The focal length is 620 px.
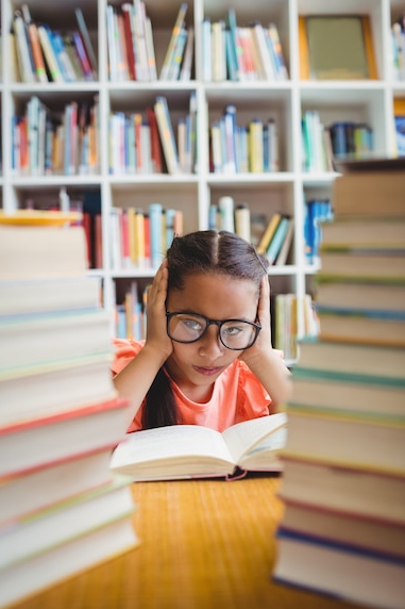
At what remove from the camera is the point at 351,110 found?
123 inches

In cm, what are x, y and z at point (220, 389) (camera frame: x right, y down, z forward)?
(5, 21, 155)

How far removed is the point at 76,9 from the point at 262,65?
2.88 feet

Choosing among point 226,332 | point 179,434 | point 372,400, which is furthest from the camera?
point 226,332

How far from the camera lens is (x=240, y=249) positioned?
1.41 metres

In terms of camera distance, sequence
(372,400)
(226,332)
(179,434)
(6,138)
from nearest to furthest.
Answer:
(372,400), (179,434), (226,332), (6,138)

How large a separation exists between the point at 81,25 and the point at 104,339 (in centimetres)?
254

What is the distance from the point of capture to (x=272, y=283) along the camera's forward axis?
300cm

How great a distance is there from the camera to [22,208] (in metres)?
2.91

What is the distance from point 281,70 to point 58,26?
109cm

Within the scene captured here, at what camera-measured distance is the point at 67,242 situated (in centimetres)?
53

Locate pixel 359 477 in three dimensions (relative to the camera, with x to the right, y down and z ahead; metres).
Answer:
(0.12, 0.13, 0.47)

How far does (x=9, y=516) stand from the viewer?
0.47 meters

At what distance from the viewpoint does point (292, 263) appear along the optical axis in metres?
2.86

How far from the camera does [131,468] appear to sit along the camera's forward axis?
84 cm

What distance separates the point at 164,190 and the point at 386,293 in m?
2.62

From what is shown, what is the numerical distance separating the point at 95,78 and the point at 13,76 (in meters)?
0.36

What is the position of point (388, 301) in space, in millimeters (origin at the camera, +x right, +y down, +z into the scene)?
(143, -2, 477)

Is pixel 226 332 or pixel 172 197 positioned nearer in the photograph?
pixel 226 332

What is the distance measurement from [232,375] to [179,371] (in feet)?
0.57

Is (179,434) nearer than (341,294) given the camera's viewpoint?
No

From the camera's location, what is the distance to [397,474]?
1.49 feet

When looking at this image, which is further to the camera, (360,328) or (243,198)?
(243,198)
